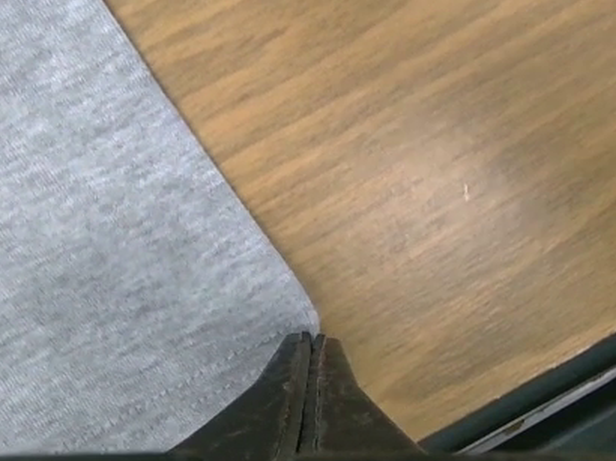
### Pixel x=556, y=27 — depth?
About 5.8 inches

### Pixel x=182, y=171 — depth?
About 5.6 inches

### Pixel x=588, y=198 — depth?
About 6.1 inches

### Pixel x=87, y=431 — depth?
About 5.9 inches

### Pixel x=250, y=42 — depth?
About 5.5 inches

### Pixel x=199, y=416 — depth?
About 6.0 inches

